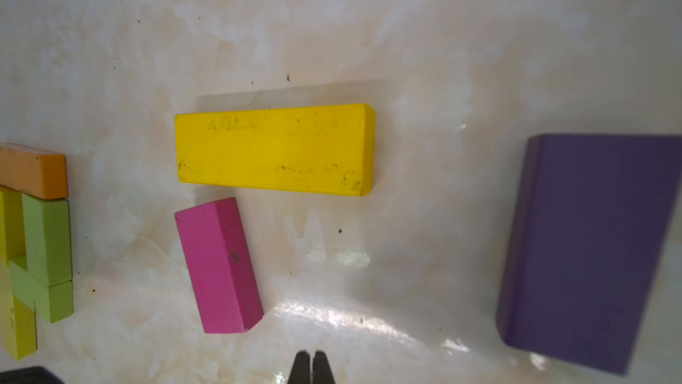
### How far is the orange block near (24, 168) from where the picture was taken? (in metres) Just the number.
0.193

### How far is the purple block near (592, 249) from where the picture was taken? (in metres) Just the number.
0.075

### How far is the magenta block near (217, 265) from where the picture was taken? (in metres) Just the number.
0.132

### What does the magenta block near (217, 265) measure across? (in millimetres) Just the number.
32

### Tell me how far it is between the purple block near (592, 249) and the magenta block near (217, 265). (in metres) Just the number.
0.138

